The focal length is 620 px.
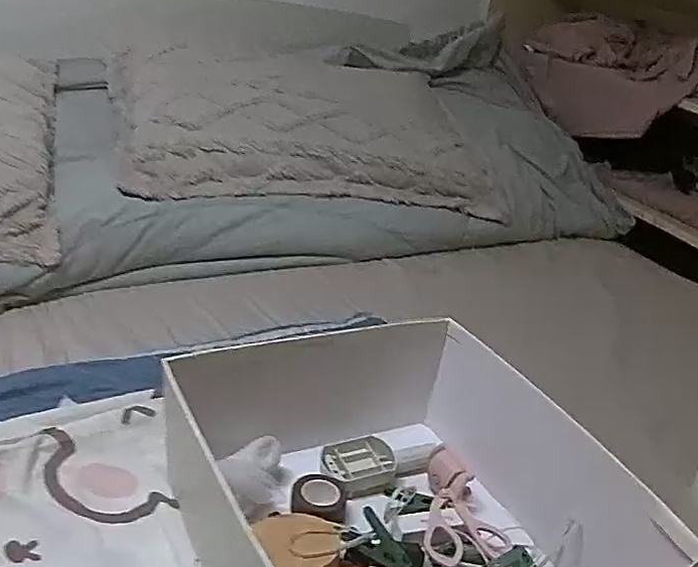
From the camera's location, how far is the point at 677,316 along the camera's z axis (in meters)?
0.982

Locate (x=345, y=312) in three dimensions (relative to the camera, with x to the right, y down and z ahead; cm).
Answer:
(-0.4, 3.9, 82.1)

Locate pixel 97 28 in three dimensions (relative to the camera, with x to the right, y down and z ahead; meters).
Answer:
(-0.454, -0.505, 1.042)

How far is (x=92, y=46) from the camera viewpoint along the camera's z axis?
3.442 feet

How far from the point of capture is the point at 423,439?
0.570 metres

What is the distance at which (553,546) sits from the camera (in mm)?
448

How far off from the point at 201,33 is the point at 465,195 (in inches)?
23.90

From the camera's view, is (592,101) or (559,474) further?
(592,101)

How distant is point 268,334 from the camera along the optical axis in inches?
28.83

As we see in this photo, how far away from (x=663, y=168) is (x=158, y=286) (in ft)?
3.778

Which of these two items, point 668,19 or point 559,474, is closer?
point 559,474

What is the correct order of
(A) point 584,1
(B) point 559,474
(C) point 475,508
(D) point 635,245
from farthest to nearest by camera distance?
(A) point 584,1
(D) point 635,245
(C) point 475,508
(B) point 559,474

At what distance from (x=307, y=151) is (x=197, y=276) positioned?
271 millimetres

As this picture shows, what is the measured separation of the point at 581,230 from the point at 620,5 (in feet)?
2.393

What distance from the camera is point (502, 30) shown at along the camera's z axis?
1456 mm

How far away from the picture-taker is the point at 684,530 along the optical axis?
341mm

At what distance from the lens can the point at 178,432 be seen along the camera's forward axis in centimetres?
40.4
